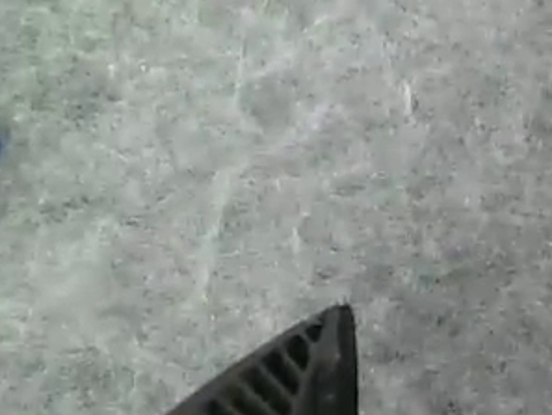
(1) If I'm looking through this camera, how far away is the surface at (112, 146)?
[a] 0.199 m [b] 0.135 m
Solution: [a]
(2) Does the surface at (497, 77) fall at a range of less than 0.4 m from the camera?
[a] Yes [b] No
Solution: [a]
(3) Distance of the surface at (300, 155) from the lens?
[a] 0.059 m [b] 0.194 m [c] 0.107 m [d] 0.032 m
Solution: [b]
(4) How long would a straight line from the surface at (465, 151) to the surface at (497, 77) be?
Solution: 0.021 m
(5) Compute the depth of the surface at (2, 276) in camera coordinates.
[a] 0.134 m [b] 0.093 m [c] 0.065 m [d] 0.193 m
Solution: [d]
(6) For this image, is the surface at (465, 151) less than 0.09 m away from the camera?
[a] No [b] Yes
Solution: [a]
(7) I want to know how far the surface at (328, 220) is from the camera.
[a] 0.102 m [b] 0.190 m [c] 0.055 m [d] 0.352 m
Solution: [b]
